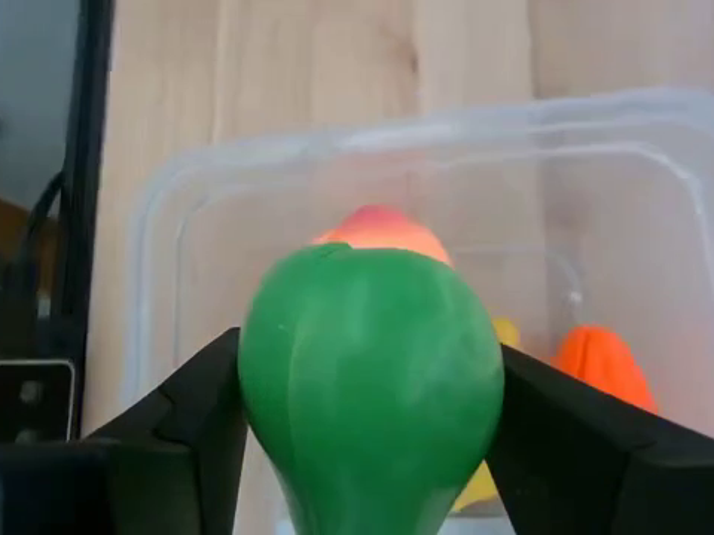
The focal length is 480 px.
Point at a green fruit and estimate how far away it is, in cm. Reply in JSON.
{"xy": [374, 372], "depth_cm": 6.8}
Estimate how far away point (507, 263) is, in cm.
18.3
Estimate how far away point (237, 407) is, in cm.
8.1
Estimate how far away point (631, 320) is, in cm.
17.2
